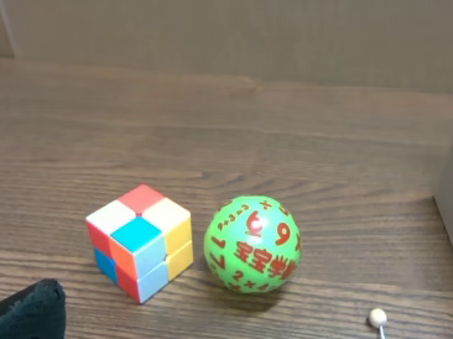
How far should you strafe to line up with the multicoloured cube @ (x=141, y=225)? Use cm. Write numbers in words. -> Left: eight centimetres
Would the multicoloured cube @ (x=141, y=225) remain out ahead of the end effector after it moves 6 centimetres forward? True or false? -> True
